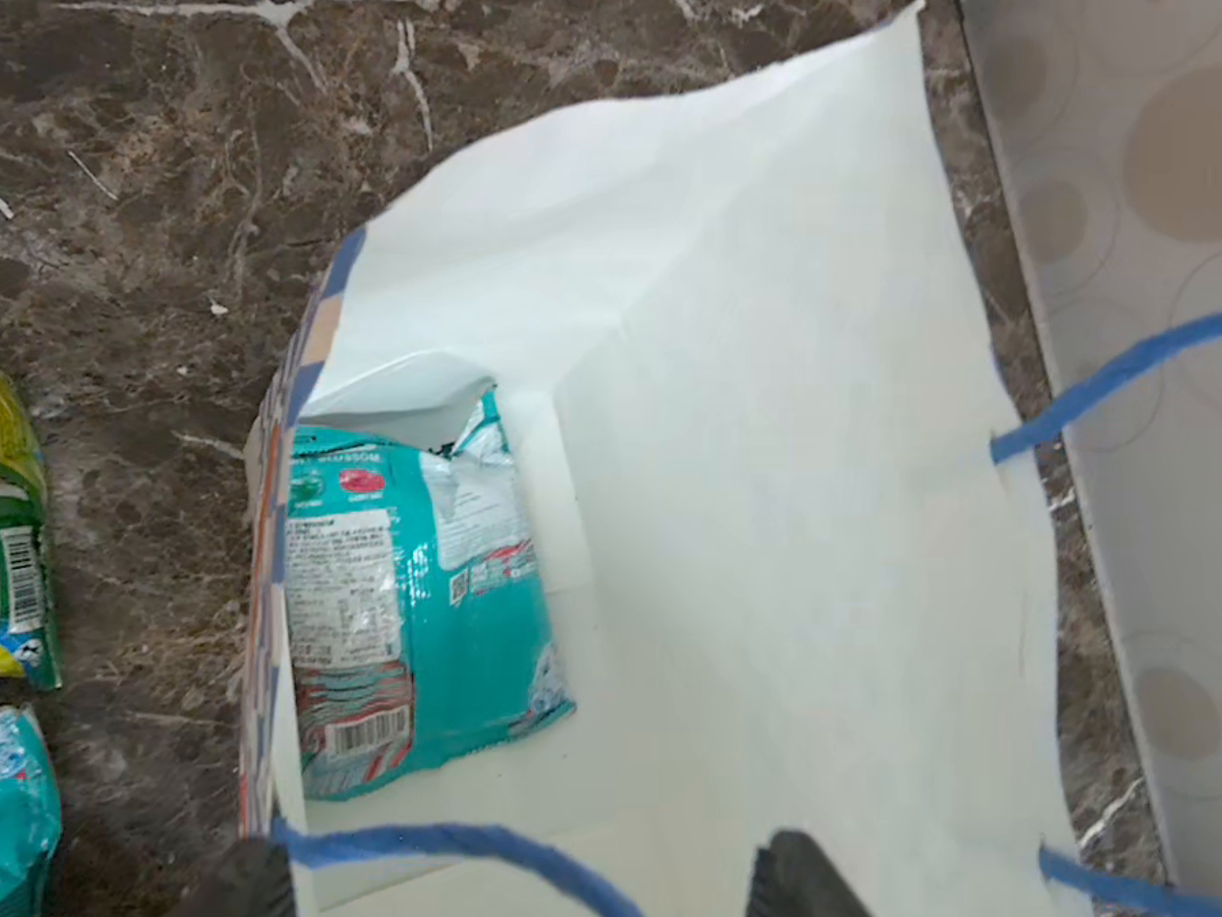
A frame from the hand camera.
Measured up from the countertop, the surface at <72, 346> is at 0.0 cm.
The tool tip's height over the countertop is 32.7 cm.
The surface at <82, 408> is 0.0 cm above the countertop.
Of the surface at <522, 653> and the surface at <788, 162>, the surface at <788, 162> is higher.
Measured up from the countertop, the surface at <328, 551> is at 5.6 cm.
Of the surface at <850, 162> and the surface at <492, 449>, the surface at <850, 162> is higher.
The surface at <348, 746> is 5.1 cm above the countertop.
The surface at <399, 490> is 5.8 cm above the countertop.
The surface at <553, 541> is 5.0 cm above the countertop.
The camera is 42.3 cm above the countertop.
